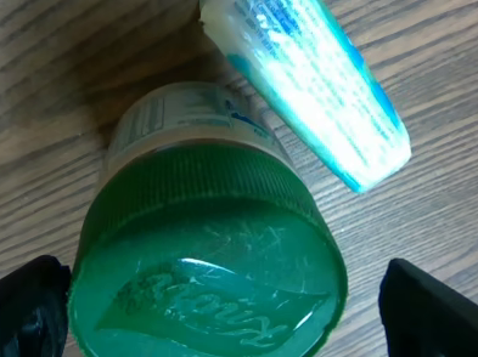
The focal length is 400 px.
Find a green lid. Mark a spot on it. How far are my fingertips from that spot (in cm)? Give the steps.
Where the fingertips would meet: at (212, 279), depth ~ 9.5 cm
Green lid: at (211, 278), depth ~ 8.4 cm
Ahead = object depth - fingertip depth = 8.4 - 9.5 = -1.1 cm
Right of the fingertips ~ 0.0 cm
Down from the fingertips ~ -0.4 cm
Straight-line distance = sqrt(ahead**2 + right**2 + down**2) = sqrt((-1.1)**2 + 0.0**2 + (-0.4)**2) = 1.2 cm
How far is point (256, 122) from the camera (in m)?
0.129
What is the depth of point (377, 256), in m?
0.204
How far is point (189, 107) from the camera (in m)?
0.122
